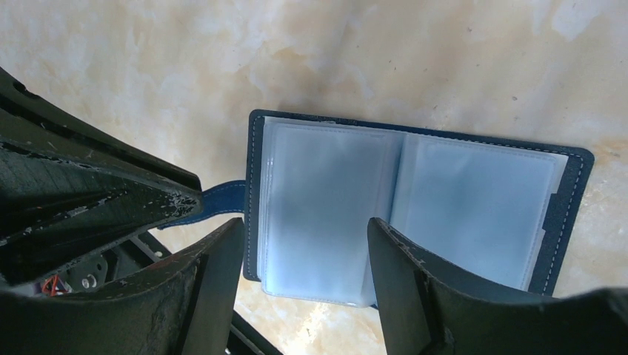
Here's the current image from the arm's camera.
1. Give the depth of the spot at pixel x=556, y=183 relative to the camera.
A) 50.3 cm B) 13.4 cm C) 25.9 cm
B
2. Give the depth of the spot at pixel x=415, y=72 relative to the camera.
A) 3.8 cm B) 30.9 cm C) 15.3 cm D) 7.6 cm
C
3. Give the depth of the spot at pixel x=156, y=165 relative to the camera.
A) 14.8 cm B) 28.7 cm C) 55.6 cm D) 7.6 cm
A
4. Give the depth of the spot at pixel x=227, y=149 relative to the camera.
A) 13.4 cm B) 33.7 cm C) 21.2 cm D) 53.4 cm
C
5. Give the depth of the spot at pixel x=498, y=243 relative to the camera.
A) 7.0 cm B) 29.8 cm C) 14.4 cm D) 61.4 cm
C
6. Give the depth of the spot at pixel x=348, y=236 relative to the camera.
A) 8.8 cm B) 16.6 cm
B
7. Find the distance between the spot at pixel x=421, y=77 and the camera.
A) 31.2 cm B) 21.8 cm C) 15.3 cm D) 10.7 cm
C
